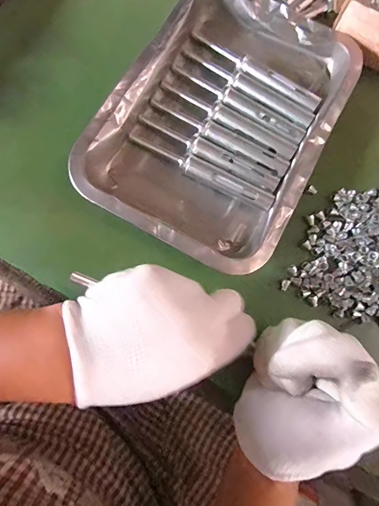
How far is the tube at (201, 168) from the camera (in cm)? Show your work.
Endpoints: (129, 133), (270, 207)
True size ~ 14.3 cm
Size in the image = sqrt((270 - 129)**2 + (207 - 133)**2) = 159 px
Focal length ~ 330 px
Depth = focal length * true size / size in the image = 330 * 14.3 / 159 = 29.7 cm
